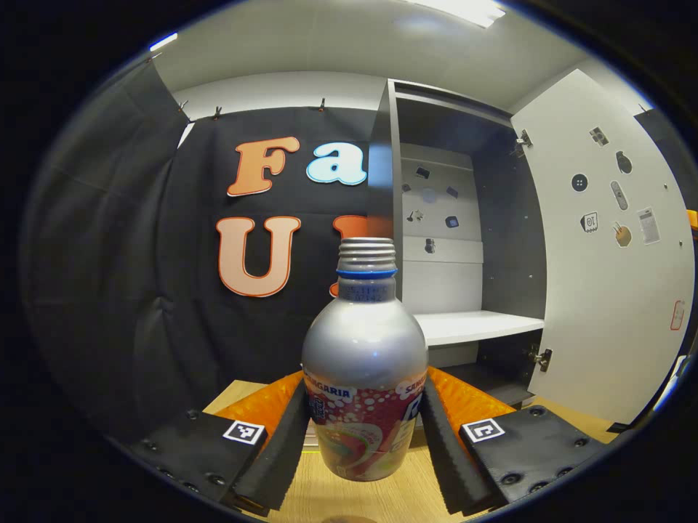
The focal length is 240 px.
Input: How far are the silver bottle at (365, 363) and the open cabinet at (452, 240) from each other? Round it.
Output: approx 0.63 m
Input: How far away does the silver bottle at (365, 363) sit from the point where this was shot? Round it.
Output: The silver bottle at (365, 363) sits about 0.08 m away.
Input: Between pixel (536, 226) and pixel (211, 301), what's the distance? Round it.
Output: Looks like 1.01 m.
